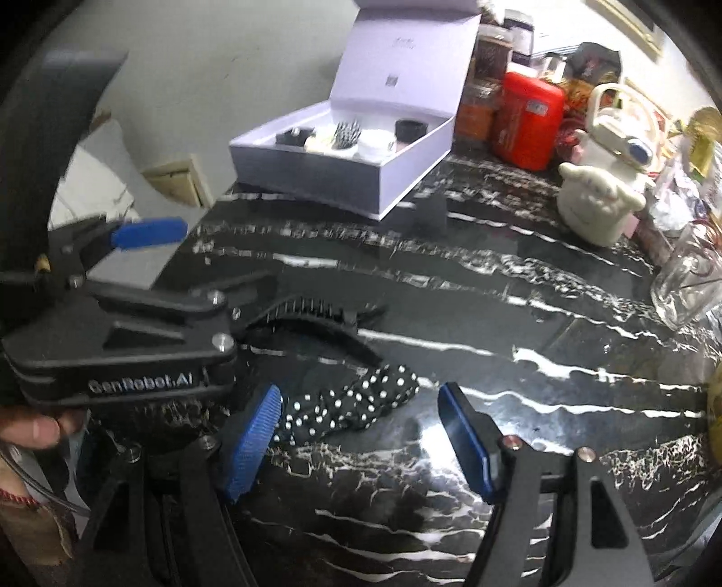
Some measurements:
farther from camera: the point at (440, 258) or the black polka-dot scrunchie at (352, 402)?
The point at (440, 258).

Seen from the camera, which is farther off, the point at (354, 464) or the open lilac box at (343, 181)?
The open lilac box at (343, 181).

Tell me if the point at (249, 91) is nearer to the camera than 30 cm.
No.

